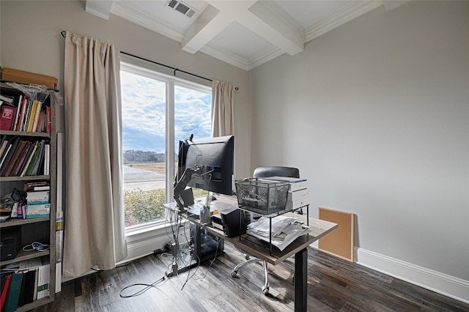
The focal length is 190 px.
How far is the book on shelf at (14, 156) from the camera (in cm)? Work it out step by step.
Edge pixels: (19, 137), (7, 176)
Actual span ~ 30.7 cm
Apparent span = sqrt((19 - 7)**2 + (176 - 137)**2) = 41 px
Depth = focal length * actual span / apparent span = 190 * 30.7 / 41 = 142.3 cm
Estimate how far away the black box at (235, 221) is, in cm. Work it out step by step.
Edge pixels: (230, 206), (238, 235)
Actual span ~ 18.4 cm
Apparent span = sqrt((238 - 230)**2 + (235 - 206)**2) = 30 px
Depth = focal length * actual span / apparent span = 190 * 18.4 / 30 = 116.5 cm
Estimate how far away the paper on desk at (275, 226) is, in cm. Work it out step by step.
Edge pixels: (248, 226), (293, 221)
Actual span ~ 28.1 cm
Apparent span = sqrt((293 - 248)**2 + (226 - 221)**2) = 45 px
Depth = focal length * actual span / apparent span = 190 * 28.1 / 45 = 118.6 cm
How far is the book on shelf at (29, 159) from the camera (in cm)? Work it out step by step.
Edge pixels: (38, 142), (21, 176)
Actual span ~ 30.5 cm
Apparent span = sqrt((38 - 21)**2 + (176 - 142)**2) = 38 px
Depth = focal length * actual span / apparent span = 190 * 30.5 / 38 = 152.5 cm
